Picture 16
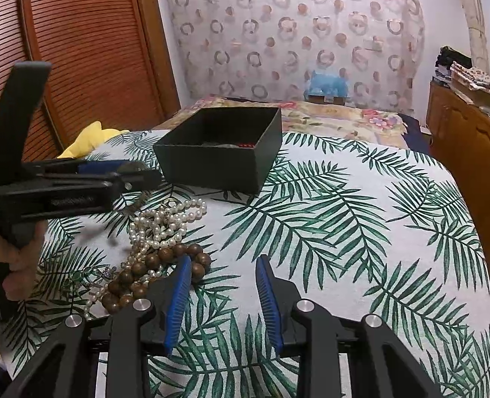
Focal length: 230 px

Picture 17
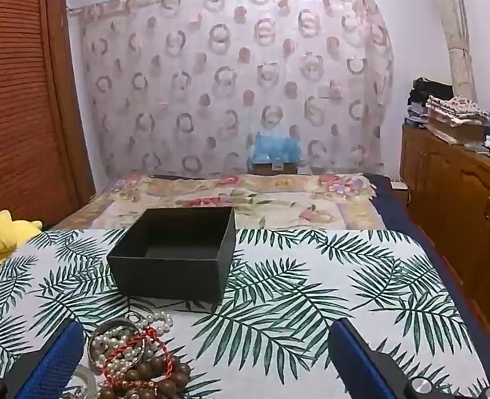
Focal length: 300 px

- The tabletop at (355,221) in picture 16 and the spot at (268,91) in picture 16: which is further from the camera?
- the spot at (268,91) in picture 16
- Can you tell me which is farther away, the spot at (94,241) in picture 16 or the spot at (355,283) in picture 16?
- the spot at (94,241) in picture 16
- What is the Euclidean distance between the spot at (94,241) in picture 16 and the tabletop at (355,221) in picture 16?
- 0.281 m
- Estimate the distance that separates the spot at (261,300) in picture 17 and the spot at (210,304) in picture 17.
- 0.056 m
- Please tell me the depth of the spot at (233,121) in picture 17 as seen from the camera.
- 2.145 m
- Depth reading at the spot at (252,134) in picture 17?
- 2.175 m
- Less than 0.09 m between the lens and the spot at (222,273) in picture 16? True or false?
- false
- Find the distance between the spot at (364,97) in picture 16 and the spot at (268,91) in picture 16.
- 0.887 m
